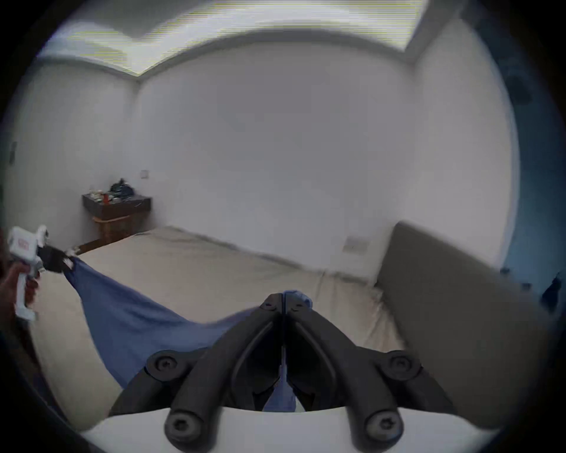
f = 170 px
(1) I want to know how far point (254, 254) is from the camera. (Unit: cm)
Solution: It's 131.5 cm away.
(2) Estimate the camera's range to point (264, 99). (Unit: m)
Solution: It's about 1.046 m away.
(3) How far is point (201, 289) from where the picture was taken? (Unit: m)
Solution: It's about 0.773 m away.
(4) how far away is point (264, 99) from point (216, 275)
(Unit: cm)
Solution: ~130.2 cm
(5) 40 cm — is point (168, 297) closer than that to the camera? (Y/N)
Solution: N
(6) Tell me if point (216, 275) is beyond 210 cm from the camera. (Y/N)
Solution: N
